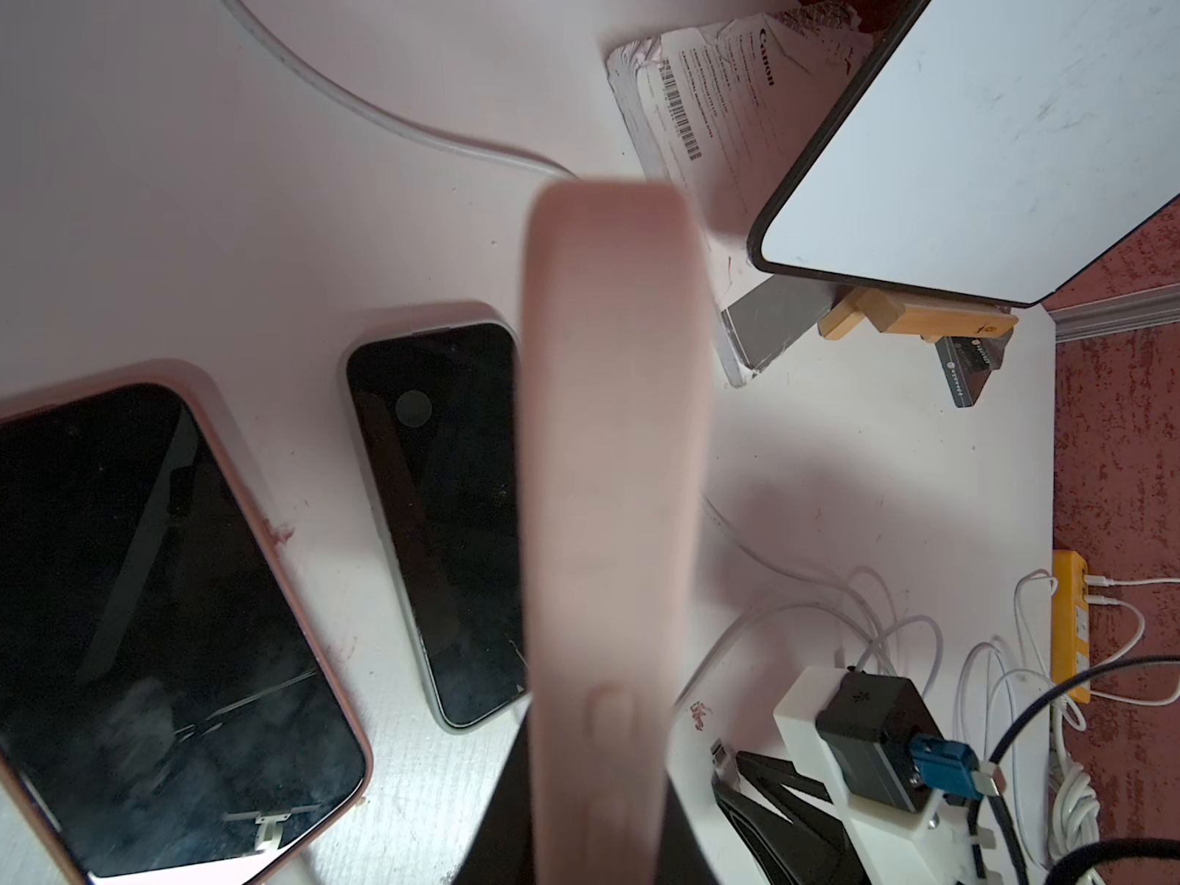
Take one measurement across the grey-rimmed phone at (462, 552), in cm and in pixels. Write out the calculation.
True span ≈ 14.8 cm
Edge pixels: (424, 330), (491, 717)
Apparent span = sqrt((491 - 424)^2 + (717 - 330)^2) = 393 px
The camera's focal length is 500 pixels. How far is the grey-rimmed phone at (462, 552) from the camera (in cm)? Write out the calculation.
Depth = focal length * true span / apparent span = 500 * 14.8 / 393 = 18.8 cm
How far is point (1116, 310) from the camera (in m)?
0.640
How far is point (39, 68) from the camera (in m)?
0.148
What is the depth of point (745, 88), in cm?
30.4
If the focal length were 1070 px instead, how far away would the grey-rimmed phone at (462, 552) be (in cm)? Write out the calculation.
Depth = focal length * true span / apparent span = 1070 * 14.8 / 393 = 40.3 cm
